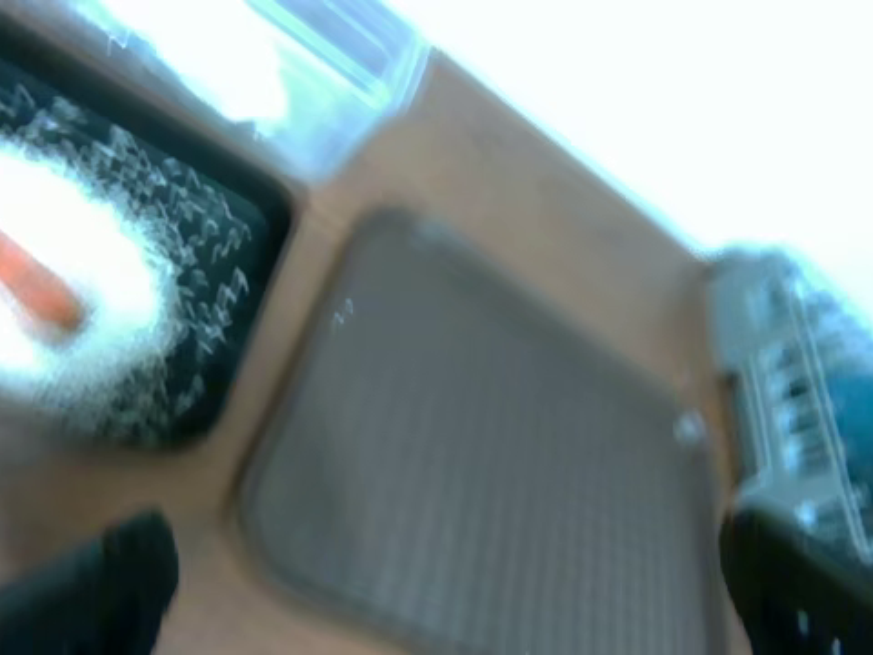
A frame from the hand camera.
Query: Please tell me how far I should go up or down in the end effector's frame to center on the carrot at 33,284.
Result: Down 0.025 meters.
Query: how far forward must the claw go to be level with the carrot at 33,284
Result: About 0.171 meters.
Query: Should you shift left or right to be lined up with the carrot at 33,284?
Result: Left.
